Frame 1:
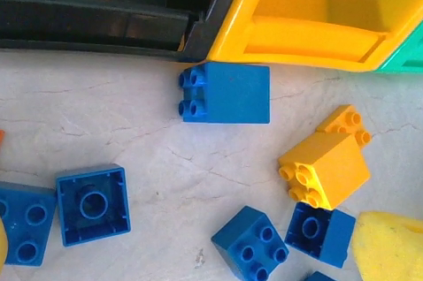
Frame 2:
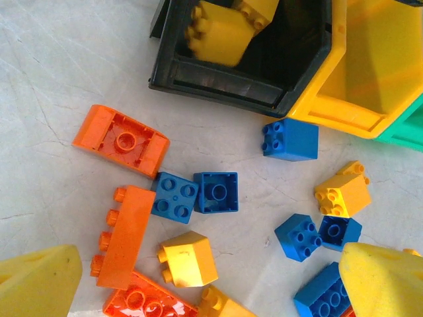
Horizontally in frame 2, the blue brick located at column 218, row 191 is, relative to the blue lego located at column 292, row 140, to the left.
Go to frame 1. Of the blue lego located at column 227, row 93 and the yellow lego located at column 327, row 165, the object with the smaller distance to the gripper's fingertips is the blue lego.
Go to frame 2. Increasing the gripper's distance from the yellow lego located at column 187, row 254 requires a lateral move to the right.
